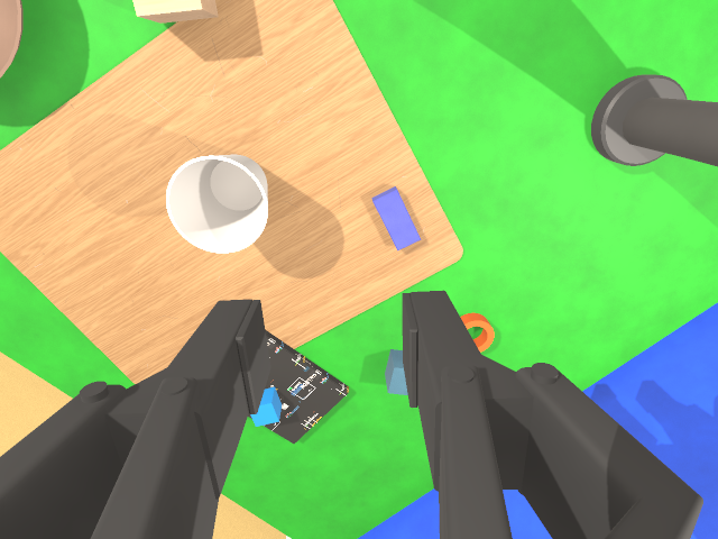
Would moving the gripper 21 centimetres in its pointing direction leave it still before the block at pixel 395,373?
Yes.
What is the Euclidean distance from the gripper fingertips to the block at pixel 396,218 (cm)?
37.4
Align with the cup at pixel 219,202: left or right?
left
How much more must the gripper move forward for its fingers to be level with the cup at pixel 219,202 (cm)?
36.6
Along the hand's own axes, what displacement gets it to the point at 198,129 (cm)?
left: 15.9, up: 1.8 and forward: 36.9
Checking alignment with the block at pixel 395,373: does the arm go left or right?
right
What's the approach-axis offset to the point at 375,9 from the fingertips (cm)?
37.9
